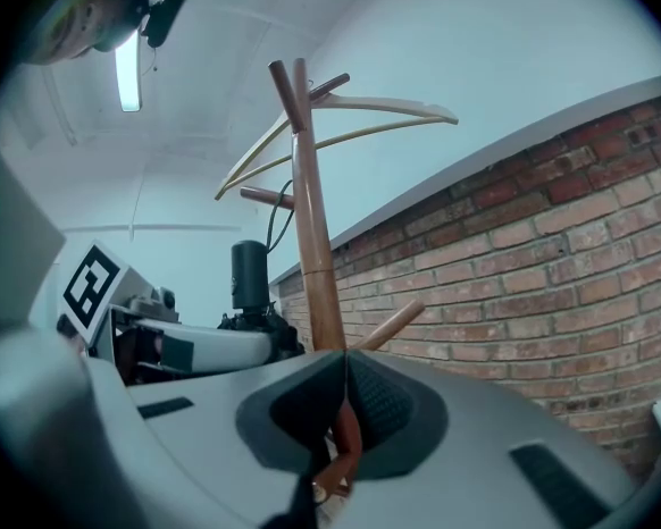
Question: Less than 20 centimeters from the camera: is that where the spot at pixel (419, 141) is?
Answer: no

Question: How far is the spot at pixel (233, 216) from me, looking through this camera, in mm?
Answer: Looks like 1883 millimeters.

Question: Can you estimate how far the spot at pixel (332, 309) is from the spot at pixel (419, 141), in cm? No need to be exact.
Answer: 46 centimeters

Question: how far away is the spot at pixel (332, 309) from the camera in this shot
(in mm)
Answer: It's roughly 155 millimeters from the lens.

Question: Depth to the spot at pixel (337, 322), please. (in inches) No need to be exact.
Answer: It's 6 inches away.

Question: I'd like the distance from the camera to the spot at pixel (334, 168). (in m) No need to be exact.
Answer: It's about 0.66 meters away.

